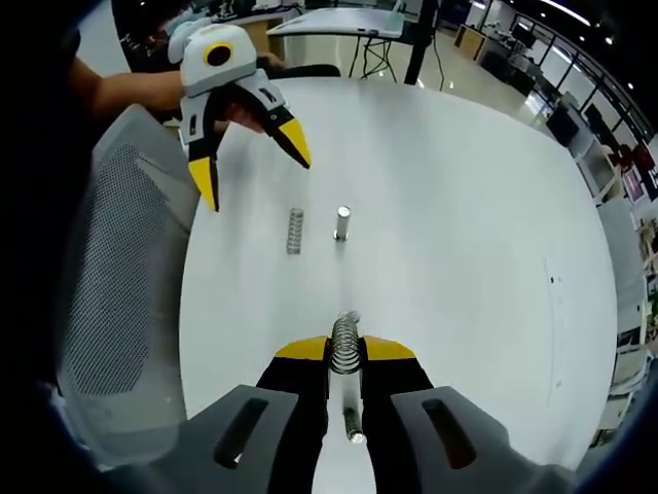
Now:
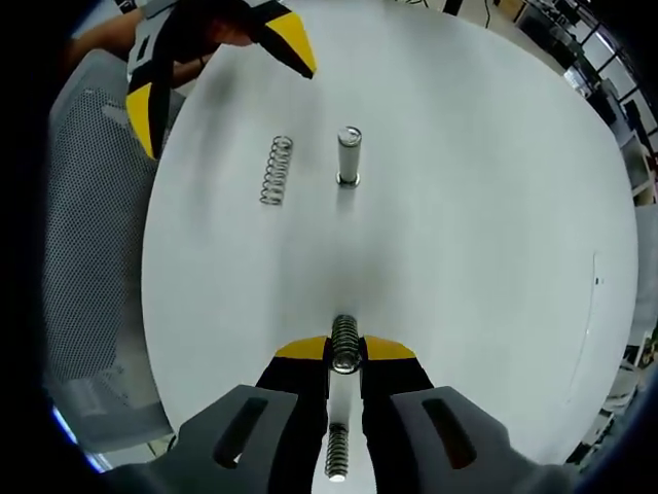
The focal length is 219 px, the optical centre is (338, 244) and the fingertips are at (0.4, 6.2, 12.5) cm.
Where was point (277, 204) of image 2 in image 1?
[297, 254]
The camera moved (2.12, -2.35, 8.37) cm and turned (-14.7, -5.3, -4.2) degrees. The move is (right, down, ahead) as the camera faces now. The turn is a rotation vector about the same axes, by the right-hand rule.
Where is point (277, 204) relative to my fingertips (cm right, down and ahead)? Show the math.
Match in image 1: (297, 254)
Lens distortion: small
With the camera's turn undone = (297, 254) rotated by (14.7, 5.3, 4.2) degrees = (319, 195)
Shift in x = 319 − 277 = 42 px
Pixels from centre = 319 − 338 = -19 px
Depth = (focal length × move right − pixels from centre × move ahead) ÷ shift = (219 × 2.12 − (-19) × 8.37) ÷ 42 = (464.28 − (-159.03)) ÷ 42 = 623.31 ÷ 42 = 14.8 cm
Right of the camera ≈ -4.3 cm
Down from the camera ≈ -2.8 cm
From the fingertips = (right, down, depth) − fingertips = (-4.3, -2.8, 14.8) − (0.4, 6.2, 12.5) = (-4.7, -9.0, 2.3) cm
Between the fingers? no
